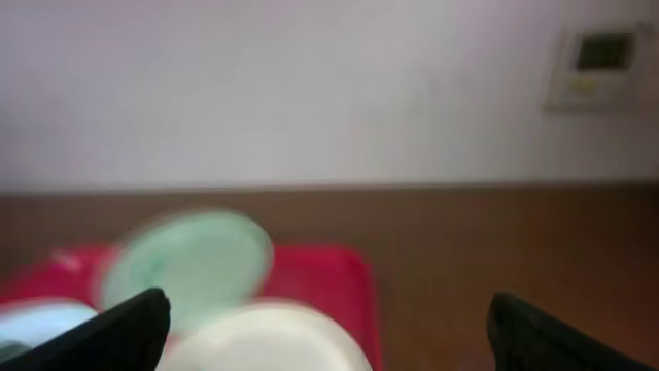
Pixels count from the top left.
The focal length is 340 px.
Q: Measure the sideways offset of the red tray located at [319, 276] from the jaws.
A: 1.0 cm to the left.
Q: Along the approach direction, how far must the gripper still advance to reach the red tray located at [319, 276]?
(A) 53.1 cm
(B) 5.2 cm
(C) 24.5 cm
(D) 11.3 cm
A: (C)
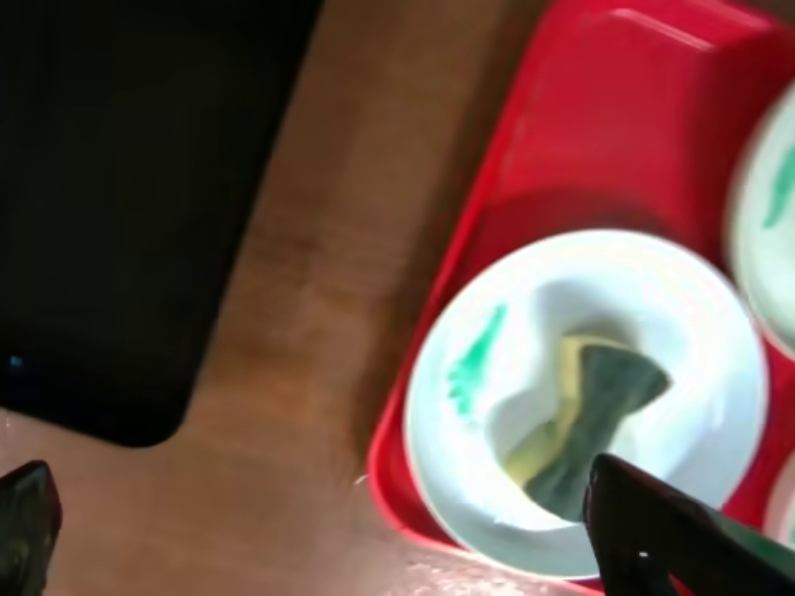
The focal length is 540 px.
Q: Measure the sideways offset of the red tray located at [653, 76] from the jaws.
(A) 16.5 cm to the right
(B) 16.5 cm to the left
A: (A)
Q: Along the approach direction, how far must the gripper still advance to reach the red tray located at [653, 76]?
(A) 8.4 cm
(B) 21.8 cm
(C) 13.5 cm
(D) 35.2 cm
A: (B)
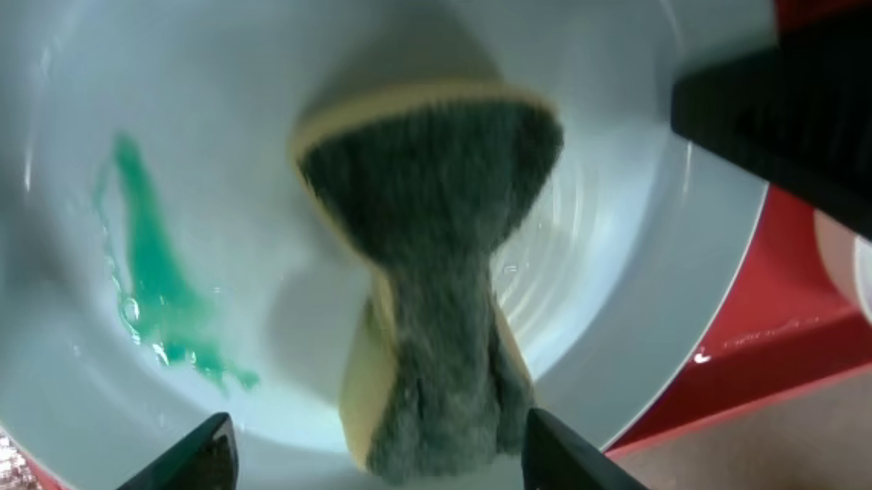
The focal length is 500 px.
Q: Measure the sideways offset of the plate located at [69, 77] from the jaws.
(A) 5.9 cm to the right
(B) 5.9 cm to the left
A: (B)
Q: Along the approach direction, how far must the gripper still advance to reach the plate located at [69, 77]?
(A) 2.9 cm
(B) 1.9 cm
A: (A)
